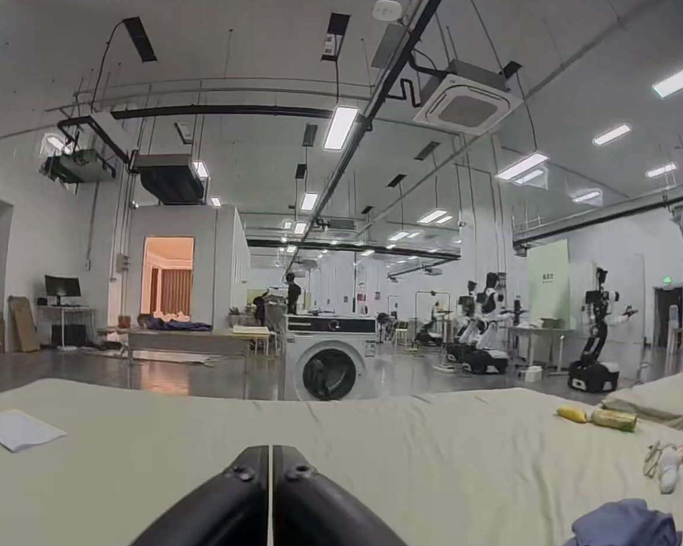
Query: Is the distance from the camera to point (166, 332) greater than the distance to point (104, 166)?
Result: No
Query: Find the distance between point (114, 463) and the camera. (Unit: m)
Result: 0.44 metres.
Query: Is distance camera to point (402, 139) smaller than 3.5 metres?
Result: No
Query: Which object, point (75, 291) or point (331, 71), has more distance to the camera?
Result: Point (331, 71), by depth.
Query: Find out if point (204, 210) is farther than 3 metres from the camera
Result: Yes
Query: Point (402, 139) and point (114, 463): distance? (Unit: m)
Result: They're about 8.93 metres apart.
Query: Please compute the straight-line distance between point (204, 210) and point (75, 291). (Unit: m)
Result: Around 3.21 metres.
